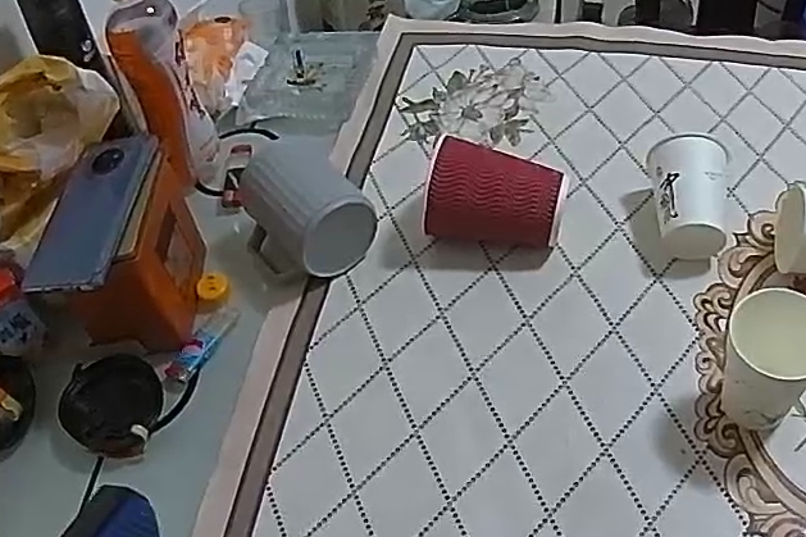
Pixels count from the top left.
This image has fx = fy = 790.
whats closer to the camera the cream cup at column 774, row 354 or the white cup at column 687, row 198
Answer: The cream cup, it seems.
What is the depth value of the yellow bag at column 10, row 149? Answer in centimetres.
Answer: About 55.8 cm.
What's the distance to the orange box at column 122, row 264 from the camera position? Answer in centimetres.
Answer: Looks like 53.7 cm.
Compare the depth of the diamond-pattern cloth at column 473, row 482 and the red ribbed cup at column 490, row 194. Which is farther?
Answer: The red ribbed cup, it's more distant.
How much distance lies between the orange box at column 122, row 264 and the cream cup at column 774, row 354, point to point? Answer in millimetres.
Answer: About 468 mm, straight-line.
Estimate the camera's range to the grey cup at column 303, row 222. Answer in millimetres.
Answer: Maybe 612 mm.
